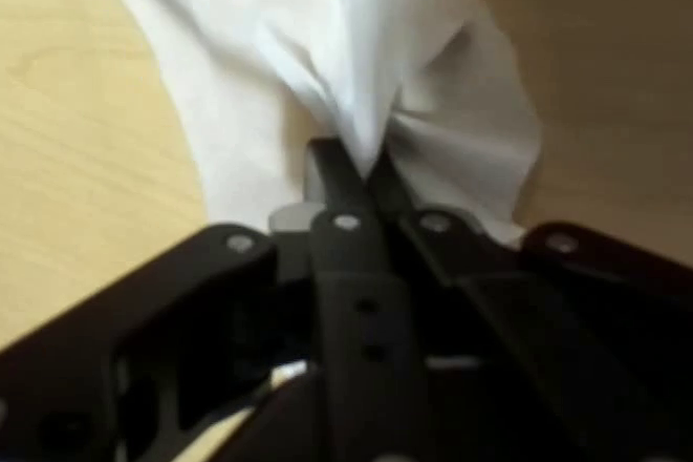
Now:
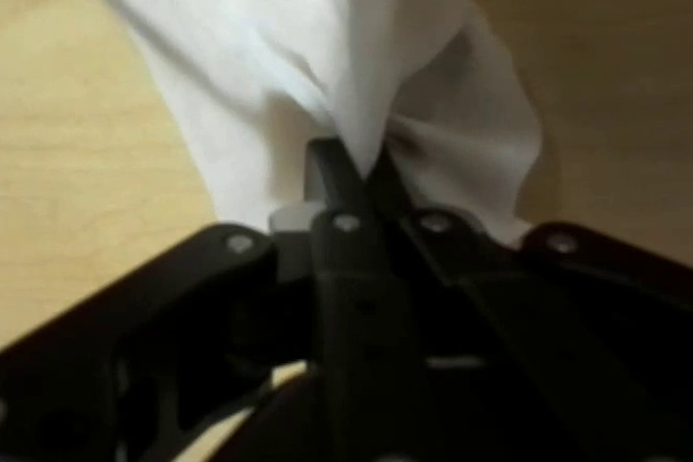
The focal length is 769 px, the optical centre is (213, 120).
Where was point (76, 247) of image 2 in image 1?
out of view
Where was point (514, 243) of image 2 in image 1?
on the gripper
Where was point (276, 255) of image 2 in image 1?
on the gripper
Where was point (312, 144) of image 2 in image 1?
moved
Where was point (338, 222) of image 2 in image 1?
on the gripper
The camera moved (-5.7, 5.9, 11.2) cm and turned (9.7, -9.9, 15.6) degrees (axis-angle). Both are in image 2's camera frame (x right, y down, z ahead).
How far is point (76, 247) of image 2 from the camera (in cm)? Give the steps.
In image 1: out of view, so can't triangulate
Estimated depth ≈ 28.5 cm
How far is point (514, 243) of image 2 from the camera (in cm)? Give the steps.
In image 1: it moves with the camera, so can't triangulate
Estimated depth ≈ 15.7 cm
